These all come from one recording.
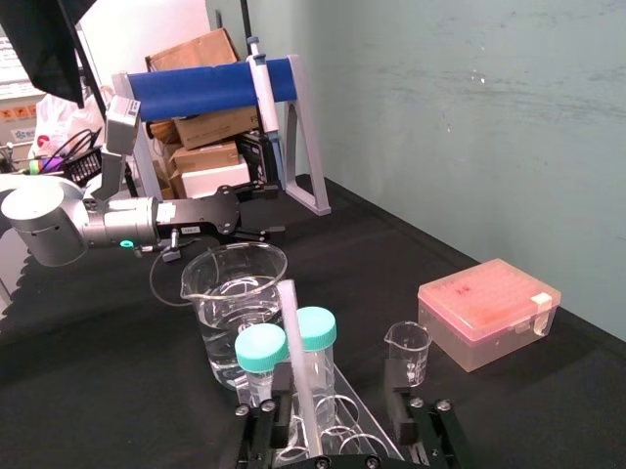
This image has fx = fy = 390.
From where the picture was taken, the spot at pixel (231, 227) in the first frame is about 45.0 centimetres away.
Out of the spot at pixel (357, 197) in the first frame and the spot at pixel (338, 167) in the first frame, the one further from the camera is the spot at pixel (338, 167) in the first frame.
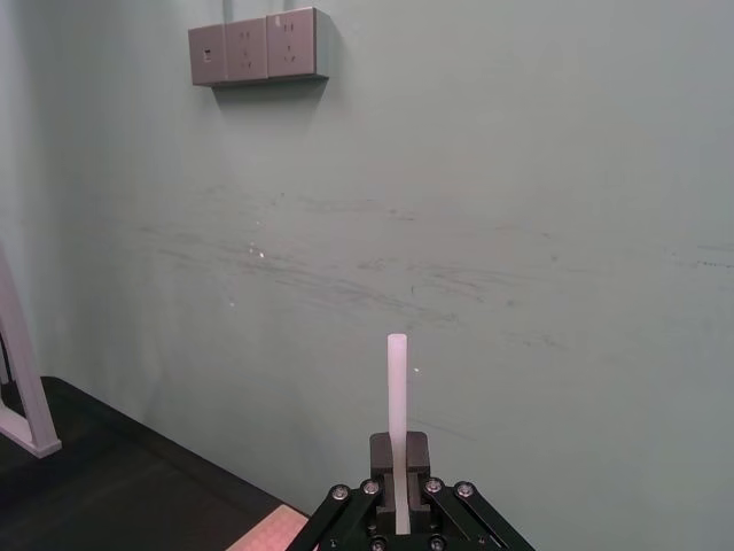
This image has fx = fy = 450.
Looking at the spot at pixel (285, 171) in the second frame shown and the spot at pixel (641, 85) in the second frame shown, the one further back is the spot at pixel (285, 171) in the second frame shown.
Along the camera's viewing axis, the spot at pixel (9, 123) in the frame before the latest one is 157.2 centimetres out.
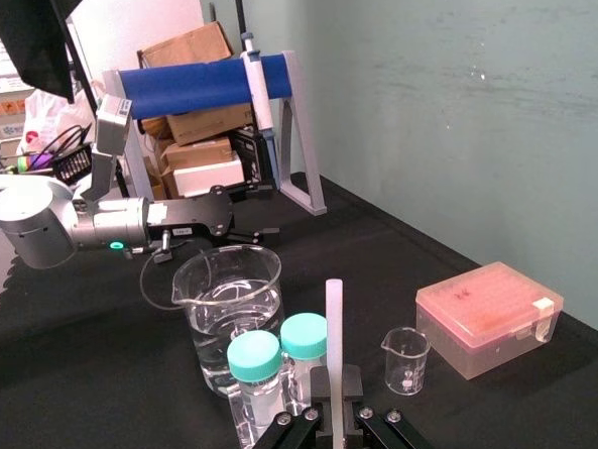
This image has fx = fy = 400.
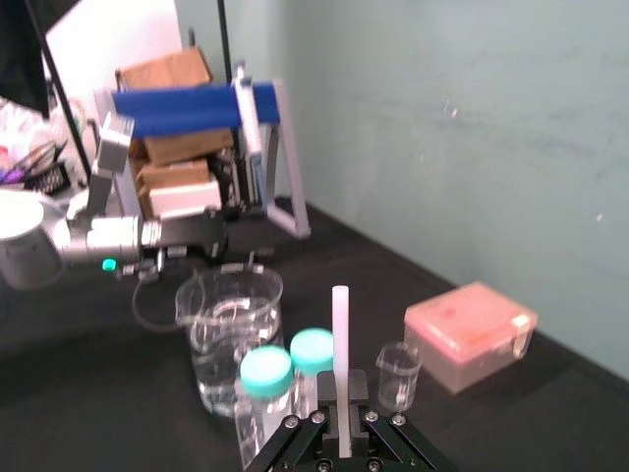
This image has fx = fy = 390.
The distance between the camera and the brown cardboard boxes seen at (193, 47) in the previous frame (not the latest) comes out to 177.8 centimetres.
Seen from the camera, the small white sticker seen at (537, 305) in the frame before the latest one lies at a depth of 36.9 centimetres.
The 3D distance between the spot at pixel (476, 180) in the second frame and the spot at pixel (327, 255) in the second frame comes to 27.7 centimetres.
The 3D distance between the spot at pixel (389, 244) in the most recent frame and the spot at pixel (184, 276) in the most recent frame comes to 67.6 centimetres.
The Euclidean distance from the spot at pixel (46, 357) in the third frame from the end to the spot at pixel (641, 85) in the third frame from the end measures 168.6 centimetres.
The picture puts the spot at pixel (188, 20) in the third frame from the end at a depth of 79.9 centimetres.
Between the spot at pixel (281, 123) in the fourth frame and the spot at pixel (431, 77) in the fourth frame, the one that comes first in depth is the spot at pixel (281, 123) in the fourth frame.
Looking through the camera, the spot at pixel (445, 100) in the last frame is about 84.1 centimetres away.
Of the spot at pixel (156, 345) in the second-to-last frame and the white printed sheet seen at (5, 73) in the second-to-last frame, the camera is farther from the white printed sheet seen at (5, 73) in the second-to-last frame.
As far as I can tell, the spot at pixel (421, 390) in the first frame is 35.9 centimetres from the camera.
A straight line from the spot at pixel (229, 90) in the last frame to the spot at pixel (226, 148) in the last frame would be 138.9 centimetres long.
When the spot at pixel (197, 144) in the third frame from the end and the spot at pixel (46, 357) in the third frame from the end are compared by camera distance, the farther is the spot at pixel (46, 357) in the third frame from the end.
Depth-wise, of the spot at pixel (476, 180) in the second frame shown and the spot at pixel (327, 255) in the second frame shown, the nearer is the spot at pixel (476, 180) in the second frame shown.
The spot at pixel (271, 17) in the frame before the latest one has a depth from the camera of 159.6 centimetres.
